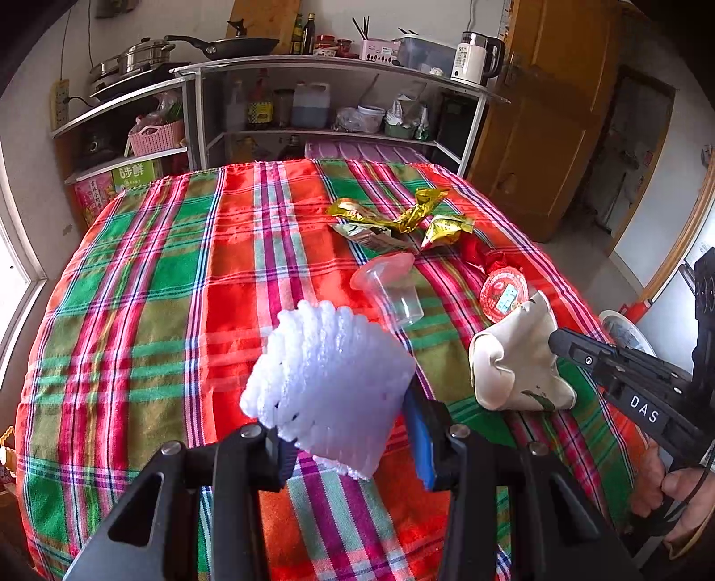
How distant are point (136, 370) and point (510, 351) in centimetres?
23.0

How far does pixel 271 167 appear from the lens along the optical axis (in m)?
0.333

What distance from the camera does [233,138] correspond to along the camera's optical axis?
3.240ft

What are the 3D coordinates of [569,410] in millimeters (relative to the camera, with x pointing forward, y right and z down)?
(152, 165, 79)

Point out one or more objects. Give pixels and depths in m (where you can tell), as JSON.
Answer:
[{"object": "bag", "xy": [510, 358], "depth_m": 0.139}, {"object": "metal shelf", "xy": [313, 61]}, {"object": "red sealed cup", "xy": [503, 291], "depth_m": 0.190}, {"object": "plaid tablecloth", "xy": [157, 291], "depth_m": 0.176}, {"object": "wooden door", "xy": [536, 134], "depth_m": 0.891}, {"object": "white foam fruit net", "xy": [326, 380]}]

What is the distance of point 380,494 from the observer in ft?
0.365

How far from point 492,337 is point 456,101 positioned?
1411 mm

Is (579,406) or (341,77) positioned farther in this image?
(341,77)

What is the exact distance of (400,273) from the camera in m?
0.177

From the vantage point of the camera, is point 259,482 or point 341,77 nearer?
point 259,482

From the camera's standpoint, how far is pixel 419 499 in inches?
4.38

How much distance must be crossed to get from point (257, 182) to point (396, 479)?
0.336 meters

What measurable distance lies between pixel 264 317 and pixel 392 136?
119.3cm

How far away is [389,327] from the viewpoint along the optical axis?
0.605 ft

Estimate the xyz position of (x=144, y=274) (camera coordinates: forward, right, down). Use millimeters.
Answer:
(185, -181, -28)

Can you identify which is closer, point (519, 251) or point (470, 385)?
point (470, 385)

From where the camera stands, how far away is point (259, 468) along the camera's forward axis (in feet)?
0.211

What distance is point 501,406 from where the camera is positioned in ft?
0.438
